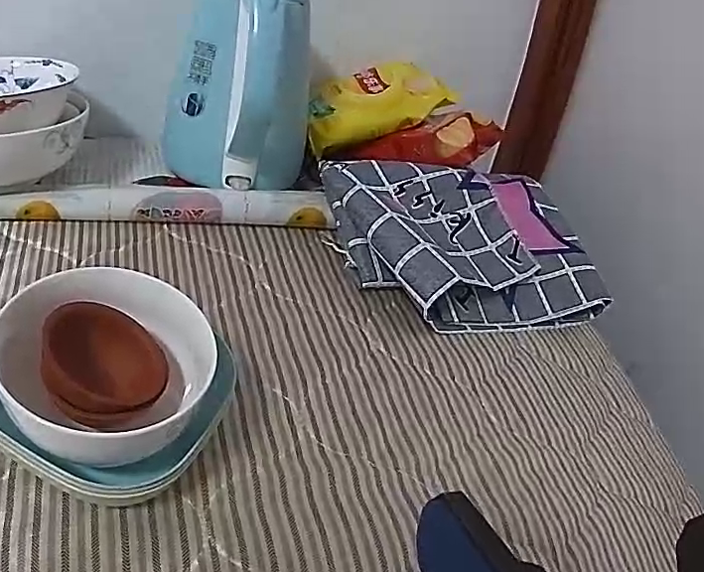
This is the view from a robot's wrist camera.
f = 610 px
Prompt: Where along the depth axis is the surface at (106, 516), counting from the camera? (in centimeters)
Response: 29.5 centimeters, roughly.

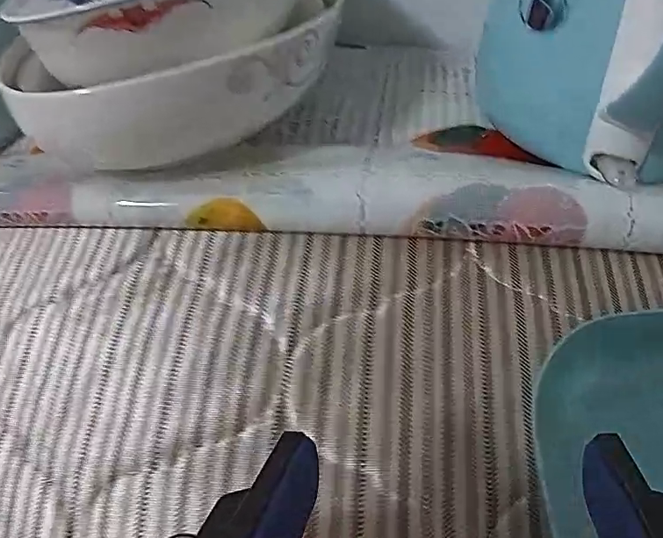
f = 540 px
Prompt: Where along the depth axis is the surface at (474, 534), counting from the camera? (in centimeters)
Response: 16.6 centimeters, roughly.

